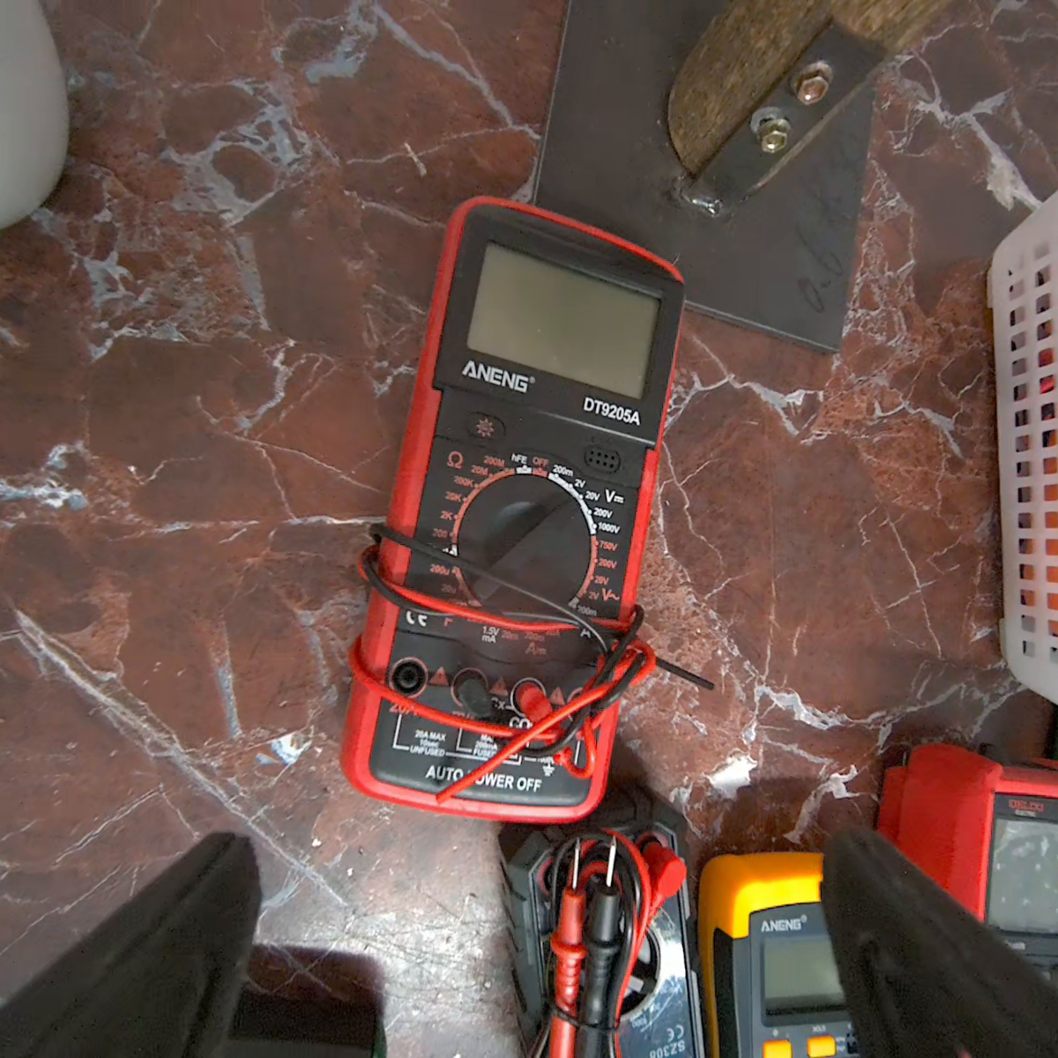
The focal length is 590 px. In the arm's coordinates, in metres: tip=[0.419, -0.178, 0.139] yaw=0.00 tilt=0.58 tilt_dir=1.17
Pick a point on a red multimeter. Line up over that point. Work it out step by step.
Red multimeter: at (520, 513)
Where the gripper would land: (469, 729)
Error right in the picture ≈ 0.018 m
Error up in the picture ≈ 0.059 m
Picture right, in the arm's axes = (cos(yaw), sin(yaw)) = (cos(0.00), sin(0.00)) = (1.000, 0.000)
Picture up, in the arm's axes = (-sin(yaw), cos(yaw)) = (0.000, 1.000)
Move = error right * picture right + error up * picture up = 0.018 * (1.000, 0.000) + 0.059 * (0.000, 1.000) = (0.018, 0.059) m
Target = tip + move = (0.419, -0.178) + (0.018, 0.059) = (0.437, -0.119) m
Distance to move = sqrt(0.018^2 + 0.059^2) = 0.062 m
Already lined up (within 0.02 m)? 0.062 >= 0.02, so no
